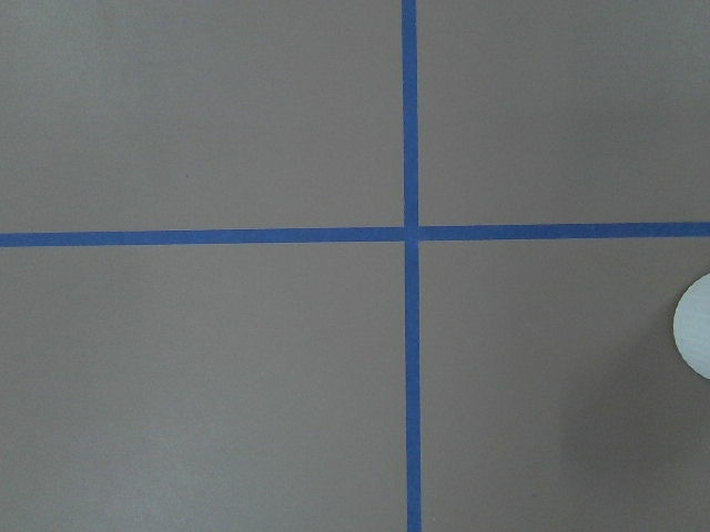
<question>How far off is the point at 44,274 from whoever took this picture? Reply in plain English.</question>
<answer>Maybe 0.377 m.</answer>
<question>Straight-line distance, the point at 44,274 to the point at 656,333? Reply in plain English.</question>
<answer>Somewhere around 0.432 m.</answer>
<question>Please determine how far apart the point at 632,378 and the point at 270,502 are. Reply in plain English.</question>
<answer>About 0.268 m.</answer>
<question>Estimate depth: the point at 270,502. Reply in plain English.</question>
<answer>The point at 270,502 sits about 0.372 m away.</answer>
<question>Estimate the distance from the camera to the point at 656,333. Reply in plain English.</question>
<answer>Depth: 0.346 m.</answer>
